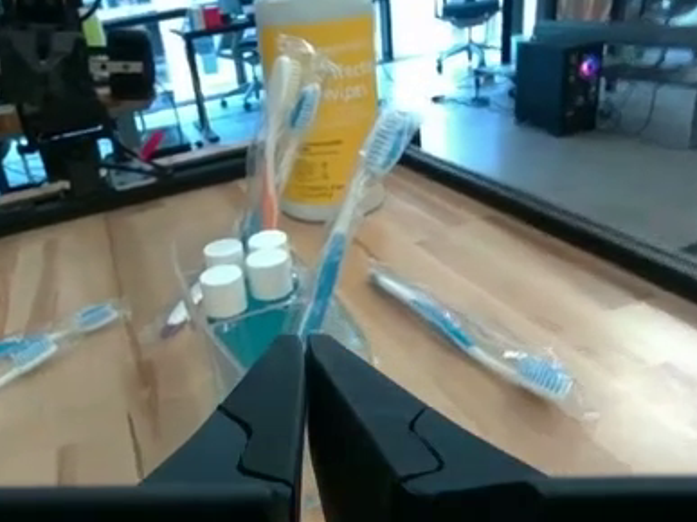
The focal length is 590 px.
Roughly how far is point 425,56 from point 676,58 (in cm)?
202.7

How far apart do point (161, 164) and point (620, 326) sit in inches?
21.47

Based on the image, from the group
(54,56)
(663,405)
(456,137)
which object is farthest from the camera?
(456,137)

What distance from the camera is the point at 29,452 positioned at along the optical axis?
1.037ft

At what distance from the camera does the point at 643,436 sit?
1.025 ft

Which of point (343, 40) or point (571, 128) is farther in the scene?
point (571, 128)

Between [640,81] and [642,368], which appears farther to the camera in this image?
[640,81]

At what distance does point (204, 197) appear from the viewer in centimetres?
66.9

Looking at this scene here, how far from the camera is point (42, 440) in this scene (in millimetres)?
325

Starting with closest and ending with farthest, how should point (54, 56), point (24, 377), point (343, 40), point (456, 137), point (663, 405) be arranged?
point (663, 405) < point (24, 377) < point (54, 56) < point (343, 40) < point (456, 137)

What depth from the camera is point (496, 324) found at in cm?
40.3

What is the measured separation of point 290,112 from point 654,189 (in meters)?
2.599

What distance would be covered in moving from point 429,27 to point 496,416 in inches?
194.64

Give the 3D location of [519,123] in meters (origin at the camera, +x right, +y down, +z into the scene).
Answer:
(0.955, -0.785, 3.531)

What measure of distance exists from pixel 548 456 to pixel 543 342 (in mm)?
95

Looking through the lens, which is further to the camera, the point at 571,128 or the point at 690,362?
the point at 571,128

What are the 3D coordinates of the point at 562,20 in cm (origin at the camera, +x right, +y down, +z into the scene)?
(119.0, -135.8, 352.7)

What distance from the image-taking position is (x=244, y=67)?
4158 millimetres

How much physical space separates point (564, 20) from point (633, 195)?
144.7 centimetres

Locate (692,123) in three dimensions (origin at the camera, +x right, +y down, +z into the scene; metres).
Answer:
(1.613, -0.655, 3.060)

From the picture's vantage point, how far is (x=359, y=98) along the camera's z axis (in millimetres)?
534

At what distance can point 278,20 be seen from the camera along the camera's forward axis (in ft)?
1.643

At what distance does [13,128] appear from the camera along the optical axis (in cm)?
142.7
